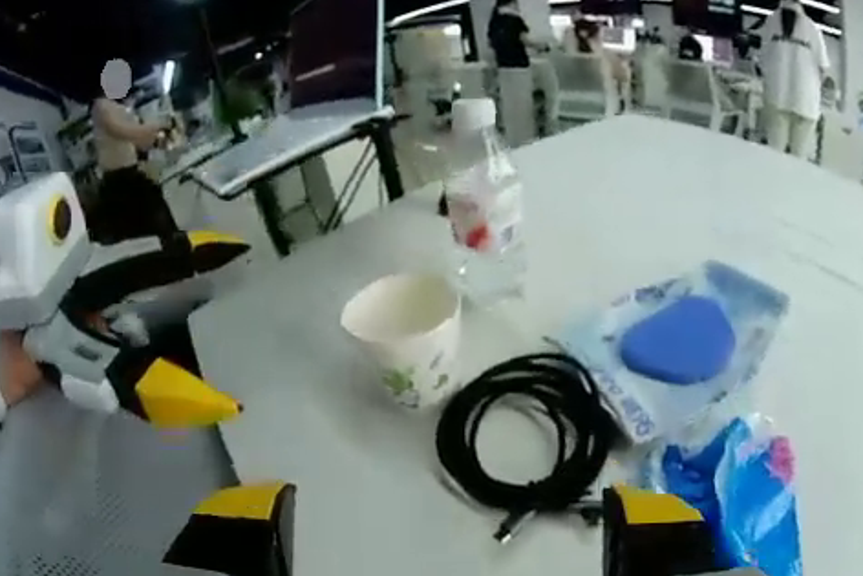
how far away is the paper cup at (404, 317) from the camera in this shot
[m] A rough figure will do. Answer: 0.27
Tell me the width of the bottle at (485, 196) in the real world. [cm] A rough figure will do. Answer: 6
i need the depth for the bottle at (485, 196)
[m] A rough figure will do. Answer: 0.27
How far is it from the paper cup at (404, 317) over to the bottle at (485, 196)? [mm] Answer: 105
